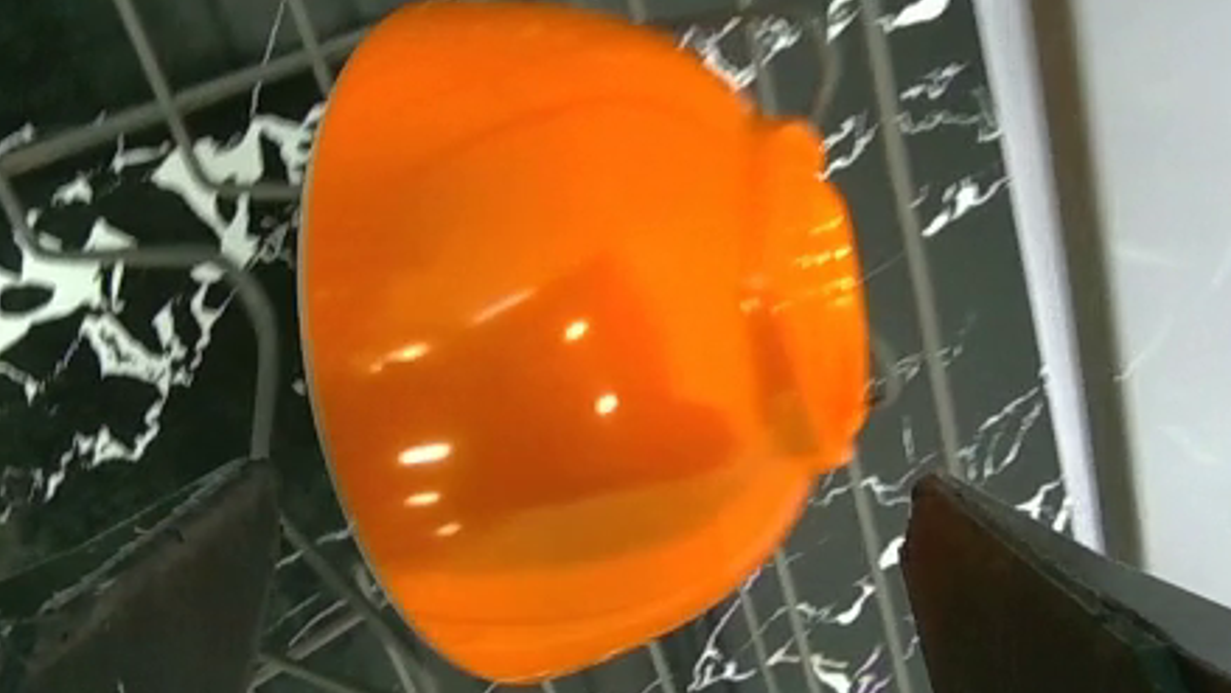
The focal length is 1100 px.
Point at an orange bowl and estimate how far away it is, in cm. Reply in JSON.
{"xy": [587, 338], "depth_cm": 14.5}
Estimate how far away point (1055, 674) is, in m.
0.101
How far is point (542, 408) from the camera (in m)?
0.144
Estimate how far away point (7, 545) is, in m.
0.212
